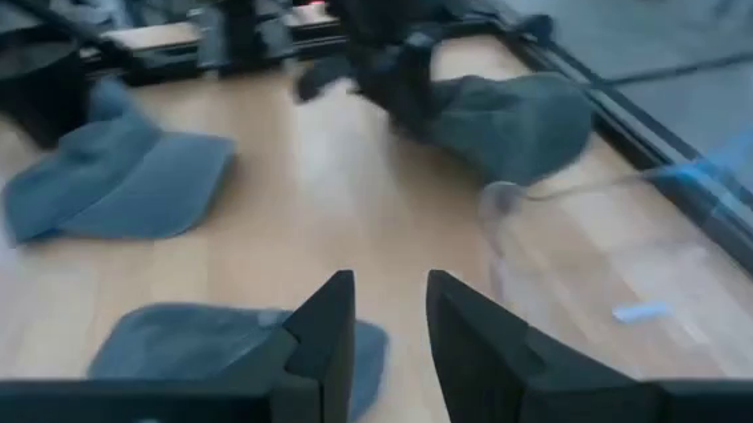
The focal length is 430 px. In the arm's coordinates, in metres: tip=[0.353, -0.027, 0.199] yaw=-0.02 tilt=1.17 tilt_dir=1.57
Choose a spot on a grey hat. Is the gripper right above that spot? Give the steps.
Grey hat: at (124, 184)
Spot straight below the gripper: below the image
Offset right in the image ≈ -0.228 m
Offset up in the image ≈ 0.240 m
Image right, in the arm's axes = (cos(yaw), sin(yaw)) = (cos(-0.02), sin(-0.02)) = (1.000, -0.020)
Image up, in the arm's axes = (-sin(yaw), cos(yaw)) = (0.020, 1.000)
Move = offset right × image right + offset up × image up = -0.228 × (1.000, -0.020) + 0.240 × (0.020, 1.000) = (-0.223, 0.245) m
Goal = tip + move = (0.353, -0.027) + (-0.223, 0.245) = (0.130, 0.218) m
Distance to move = √((-0.223)² + 0.245²) = 0.331 m
Lined up (within 0.02 m)? 0.331 ≥ 0.02, so no
